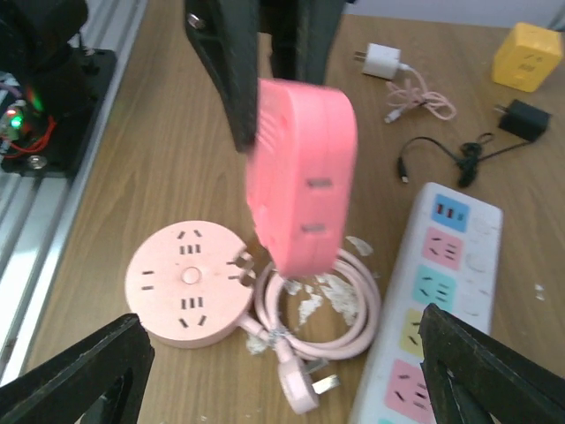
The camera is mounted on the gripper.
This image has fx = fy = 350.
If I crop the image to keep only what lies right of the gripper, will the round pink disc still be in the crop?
no
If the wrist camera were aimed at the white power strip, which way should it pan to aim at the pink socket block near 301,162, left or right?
left
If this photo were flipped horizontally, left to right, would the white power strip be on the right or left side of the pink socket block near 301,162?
left
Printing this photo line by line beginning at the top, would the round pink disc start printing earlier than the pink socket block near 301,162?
no
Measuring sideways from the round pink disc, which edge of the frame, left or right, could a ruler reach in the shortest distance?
left
